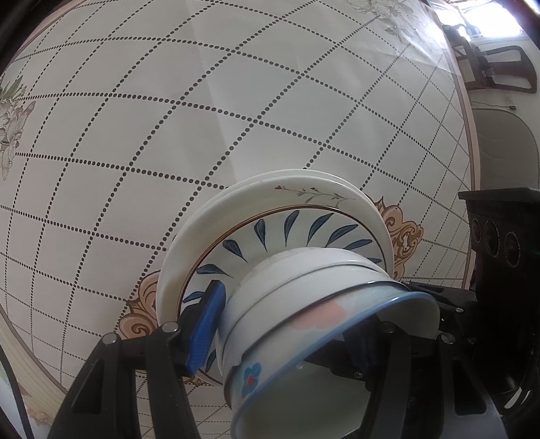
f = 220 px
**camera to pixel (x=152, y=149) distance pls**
143 millimetres

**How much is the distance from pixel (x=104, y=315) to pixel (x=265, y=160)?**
212 millimetres

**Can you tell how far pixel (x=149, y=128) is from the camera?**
139 millimetres

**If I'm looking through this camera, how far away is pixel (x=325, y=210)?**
145 millimetres

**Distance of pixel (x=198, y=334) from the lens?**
82 millimetres

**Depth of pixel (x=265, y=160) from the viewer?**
170 millimetres

